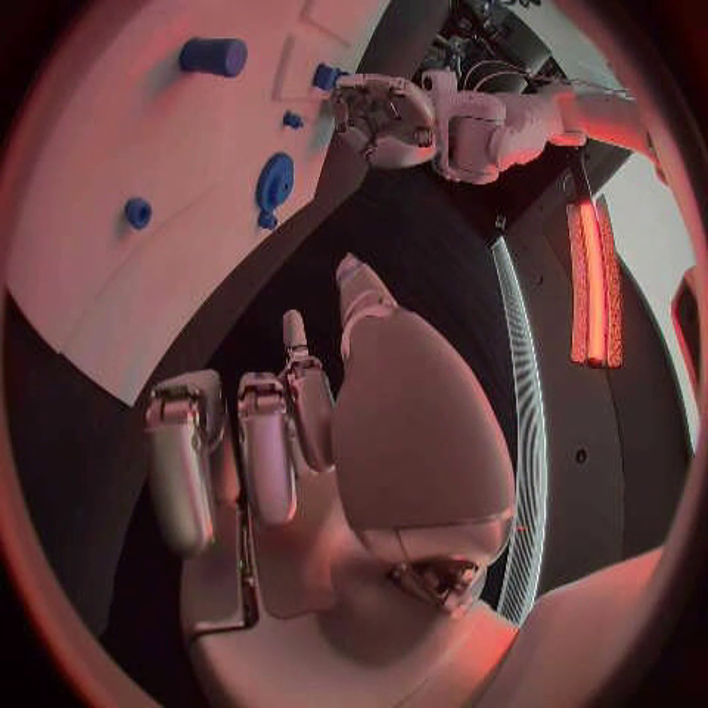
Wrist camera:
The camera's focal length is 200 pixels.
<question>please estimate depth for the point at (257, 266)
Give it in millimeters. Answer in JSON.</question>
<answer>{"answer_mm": 305}</answer>
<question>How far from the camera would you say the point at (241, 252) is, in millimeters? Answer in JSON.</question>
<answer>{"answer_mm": 228}</answer>
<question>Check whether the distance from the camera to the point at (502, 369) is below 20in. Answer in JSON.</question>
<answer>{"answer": false}</answer>
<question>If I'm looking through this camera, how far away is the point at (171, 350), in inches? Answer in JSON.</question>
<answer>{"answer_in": 7}</answer>
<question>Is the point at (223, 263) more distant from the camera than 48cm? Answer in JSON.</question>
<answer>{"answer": false}</answer>
